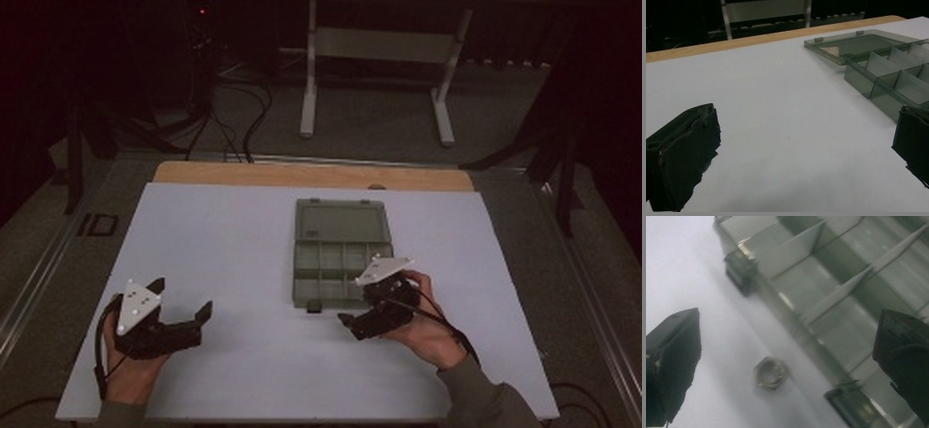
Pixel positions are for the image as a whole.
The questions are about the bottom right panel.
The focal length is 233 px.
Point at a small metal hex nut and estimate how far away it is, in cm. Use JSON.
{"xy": [771, 374], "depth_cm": 16.5}
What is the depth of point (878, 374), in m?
0.17
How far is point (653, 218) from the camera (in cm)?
21.7
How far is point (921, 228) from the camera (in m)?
0.17
